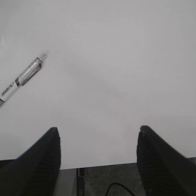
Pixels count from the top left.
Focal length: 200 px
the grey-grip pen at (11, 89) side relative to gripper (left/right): left
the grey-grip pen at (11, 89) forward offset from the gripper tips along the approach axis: 19 cm
